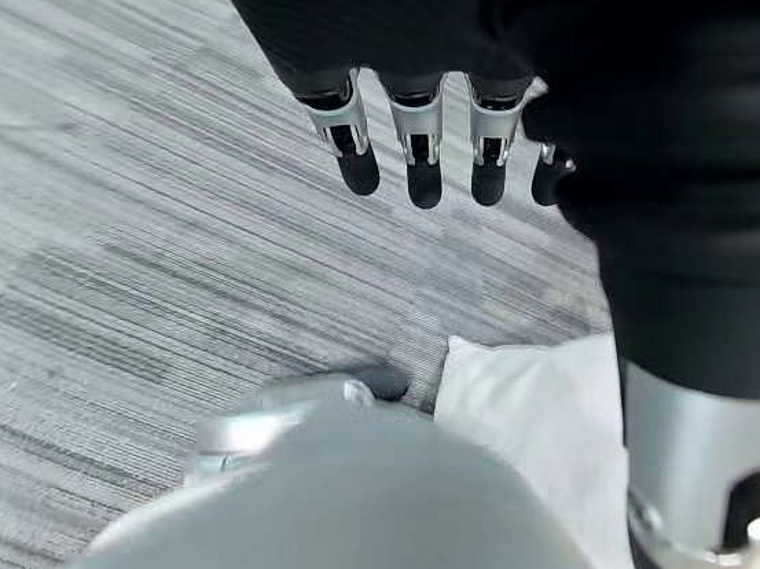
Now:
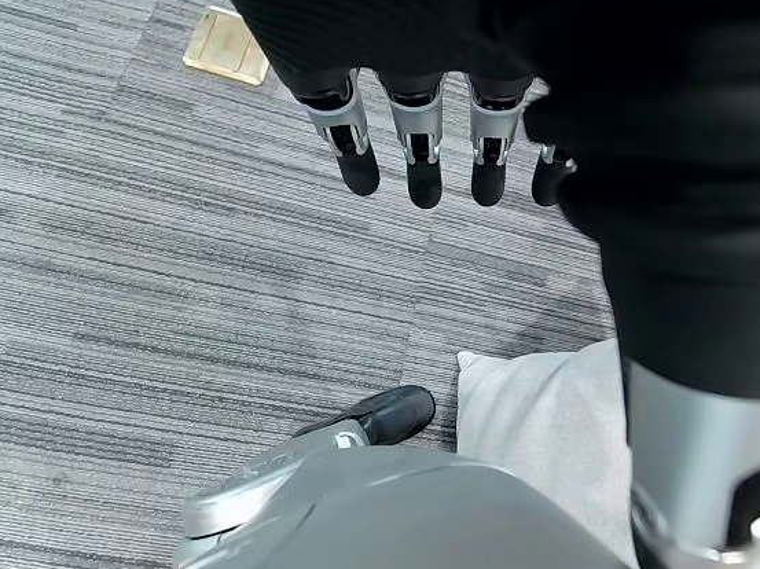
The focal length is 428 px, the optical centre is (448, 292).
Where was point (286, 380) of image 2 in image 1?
[286, 327]
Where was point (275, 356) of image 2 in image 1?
[280, 304]
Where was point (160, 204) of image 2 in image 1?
[210, 150]
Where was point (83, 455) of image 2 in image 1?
[82, 355]
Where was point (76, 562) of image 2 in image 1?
[49, 455]
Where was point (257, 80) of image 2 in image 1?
hidden
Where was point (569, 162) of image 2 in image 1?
on the gripper
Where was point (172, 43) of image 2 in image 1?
hidden
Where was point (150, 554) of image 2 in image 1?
[122, 463]
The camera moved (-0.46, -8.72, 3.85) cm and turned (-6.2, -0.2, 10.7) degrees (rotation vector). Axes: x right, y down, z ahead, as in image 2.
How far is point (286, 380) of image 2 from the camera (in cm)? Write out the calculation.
Same point in image 1: (286, 327)
Lens distortion: small
Without the rotation = (286, 327) rotated by (6.2, 0.2, -10.7) degrees = (294, 310)
Parallax in y = 310 - 380 = -70 px
Pixels from centre = 310 - 292 = 18 px
Depth = (focal length * move down - pixels from centre * move ahead) / parallax = (428 * (-8.72) - 18 * 3.85) / (-70) = (-3732.16 - 69.3) / (-70) = -3801.46 / (-70) = 54.3 cm
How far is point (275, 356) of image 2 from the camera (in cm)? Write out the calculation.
Same point in image 1: (280, 304)
Lens distortion: small
Without the rotation = (280, 304) rotated by (6.2, 0.2, -10.7) degrees = (283, 289)
Parallax in y = 289 - 356 = -67 px
Pixels from centre = 289 - 292 = -3 px
Depth = (focal length * move down - pixels from centre * move ahead) / parallax = (428 * (-8.72) - (-3) * 3.85) / (-67) = (-3732.16 - (-11.55)) / (-67) = -3720.61 / (-67) = 55.5 cm
